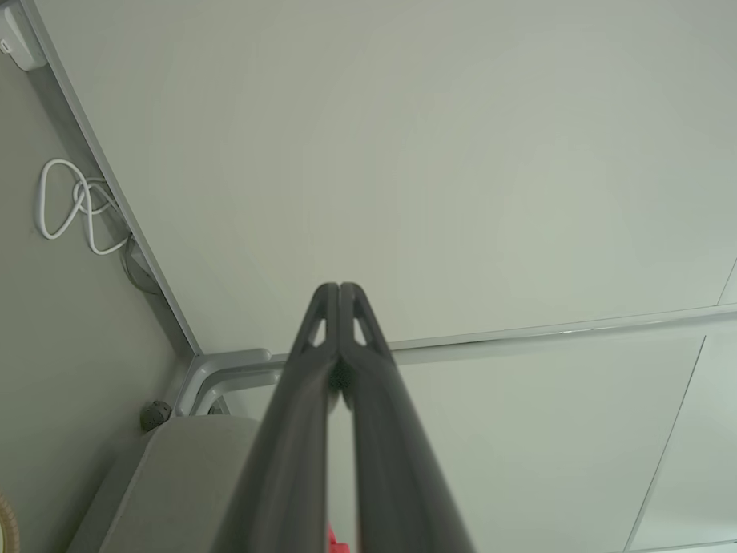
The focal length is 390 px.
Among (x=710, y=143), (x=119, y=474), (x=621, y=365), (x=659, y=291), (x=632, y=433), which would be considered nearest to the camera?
(x=119, y=474)

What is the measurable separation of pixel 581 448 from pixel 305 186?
3.400 ft

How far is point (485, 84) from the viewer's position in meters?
0.611

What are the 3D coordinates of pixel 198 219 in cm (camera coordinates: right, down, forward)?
(-32.3, -11.0, 72.6)

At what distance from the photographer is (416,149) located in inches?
26.21

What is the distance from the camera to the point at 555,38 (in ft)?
1.892

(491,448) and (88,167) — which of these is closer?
(88,167)

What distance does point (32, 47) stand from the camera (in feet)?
1.851

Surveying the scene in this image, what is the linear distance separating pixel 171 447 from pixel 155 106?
0.556 metres

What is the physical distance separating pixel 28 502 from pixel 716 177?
1225mm

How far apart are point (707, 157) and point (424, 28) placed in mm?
544

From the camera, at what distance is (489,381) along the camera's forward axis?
0.970m

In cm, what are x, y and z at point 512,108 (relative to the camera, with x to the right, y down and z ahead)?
(23.2, -27.1, 63.1)

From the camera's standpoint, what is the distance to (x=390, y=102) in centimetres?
62.2

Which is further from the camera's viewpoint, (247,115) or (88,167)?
(88,167)

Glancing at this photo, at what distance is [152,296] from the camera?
0.872 metres

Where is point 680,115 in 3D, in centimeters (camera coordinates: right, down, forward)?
(51.3, -26.6, 64.0)

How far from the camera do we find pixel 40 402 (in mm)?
559

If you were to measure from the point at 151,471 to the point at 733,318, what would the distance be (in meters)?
1.168

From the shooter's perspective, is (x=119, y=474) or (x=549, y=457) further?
(x=549, y=457)

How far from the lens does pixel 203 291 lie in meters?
0.820

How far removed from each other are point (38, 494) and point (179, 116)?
2.022 ft

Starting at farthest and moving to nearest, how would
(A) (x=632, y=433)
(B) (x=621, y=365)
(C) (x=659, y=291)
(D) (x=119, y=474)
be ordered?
(A) (x=632, y=433), (B) (x=621, y=365), (C) (x=659, y=291), (D) (x=119, y=474)
